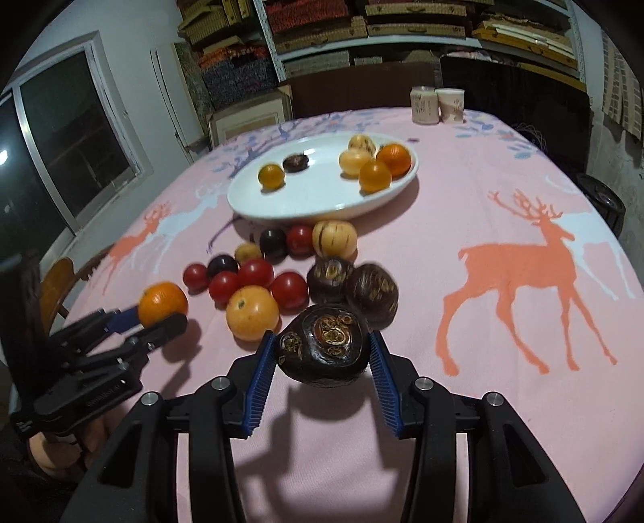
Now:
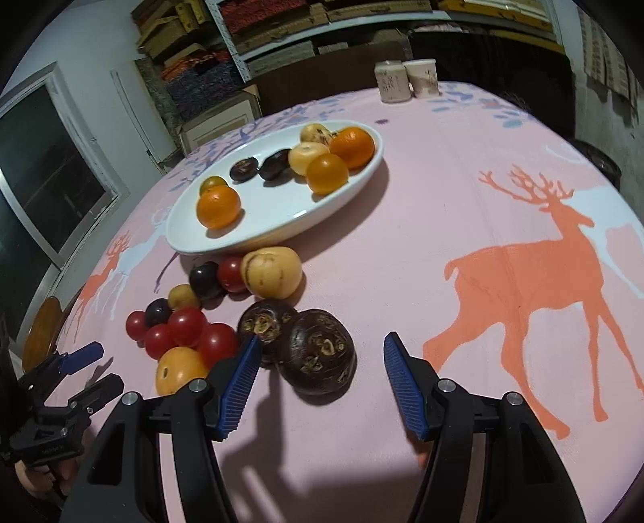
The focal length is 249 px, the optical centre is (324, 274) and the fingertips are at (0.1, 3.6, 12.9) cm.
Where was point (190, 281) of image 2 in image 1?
[259, 241]
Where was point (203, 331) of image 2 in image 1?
[272, 278]
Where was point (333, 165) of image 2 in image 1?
[381, 170]
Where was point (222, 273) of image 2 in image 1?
[291, 236]
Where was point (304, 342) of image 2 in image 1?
[371, 279]
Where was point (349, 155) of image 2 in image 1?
[392, 165]
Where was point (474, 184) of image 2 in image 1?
[483, 200]
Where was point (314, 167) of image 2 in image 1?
[365, 170]
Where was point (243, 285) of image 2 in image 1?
[310, 247]
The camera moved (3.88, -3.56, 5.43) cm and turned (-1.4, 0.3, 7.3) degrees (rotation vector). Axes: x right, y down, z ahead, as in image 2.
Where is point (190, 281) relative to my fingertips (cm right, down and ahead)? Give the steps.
In image 1: (259, 241)
Lens distortion: too large to triangulate
Depth: about 17.8 cm
Right of the camera: about -10.7 cm
Down from the camera: about 0.6 cm
From the fingertips = (right, down, depth) - fingertips = (-10.7, 0.6, 17.8) - (0.1, 3.6, 12.9) = (-10.8, -3.0, 4.9) cm
Between the fingers? no
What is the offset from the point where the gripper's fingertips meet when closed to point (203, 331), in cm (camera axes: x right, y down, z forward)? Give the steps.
In image 1: (272, 278)
Lens distortion: too large to triangulate
Depth: about 14.4 cm
Right of the camera: about -7.8 cm
Down from the camera: about 3.7 cm
From the fingertips = (right, down, depth) - fingertips = (-7.8, 3.7, 14.4) - (0.1, 3.6, 12.9) = (-7.9, 0.1, 1.5) cm
Between the fingers? no
